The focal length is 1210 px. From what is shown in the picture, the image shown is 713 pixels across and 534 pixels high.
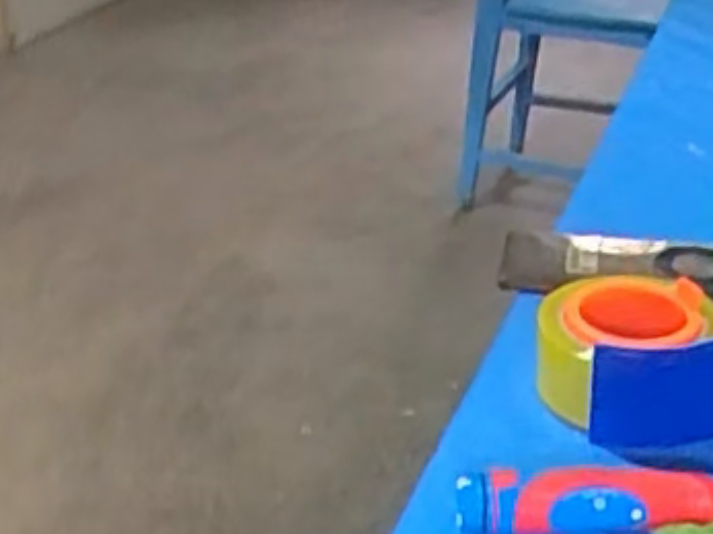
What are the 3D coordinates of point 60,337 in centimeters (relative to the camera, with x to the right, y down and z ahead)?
(-46.9, 11.1, 196.3)

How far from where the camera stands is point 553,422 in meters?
0.656

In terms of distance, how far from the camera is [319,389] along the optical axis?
1730 mm

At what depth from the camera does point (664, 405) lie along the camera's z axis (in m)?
0.633

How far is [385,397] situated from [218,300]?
366 millimetres

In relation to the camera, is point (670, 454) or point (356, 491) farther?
point (356, 491)

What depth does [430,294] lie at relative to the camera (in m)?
1.963

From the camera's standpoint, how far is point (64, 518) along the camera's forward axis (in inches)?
64.80

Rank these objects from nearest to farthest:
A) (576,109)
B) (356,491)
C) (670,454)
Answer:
1. (670,454)
2. (356,491)
3. (576,109)

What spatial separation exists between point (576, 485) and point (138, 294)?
1.518 meters

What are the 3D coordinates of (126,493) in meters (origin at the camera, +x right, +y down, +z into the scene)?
(-0.304, 0.300, 1.651)

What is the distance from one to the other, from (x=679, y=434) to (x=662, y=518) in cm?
7.7

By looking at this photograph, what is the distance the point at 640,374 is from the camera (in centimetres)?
62.6

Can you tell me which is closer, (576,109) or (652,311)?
(652,311)

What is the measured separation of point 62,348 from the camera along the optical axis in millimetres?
1944

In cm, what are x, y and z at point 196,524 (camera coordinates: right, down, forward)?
(-19.7, 31.6, 153.2)

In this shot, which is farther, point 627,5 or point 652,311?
point 627,5

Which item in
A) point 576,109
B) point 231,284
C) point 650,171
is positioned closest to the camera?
point 650,171

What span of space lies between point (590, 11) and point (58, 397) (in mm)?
1088

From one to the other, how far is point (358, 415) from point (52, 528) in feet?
1.393

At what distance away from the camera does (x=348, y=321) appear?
1.899 m

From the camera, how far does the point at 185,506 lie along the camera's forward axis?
1.571 metres

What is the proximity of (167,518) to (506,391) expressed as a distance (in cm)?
96.9
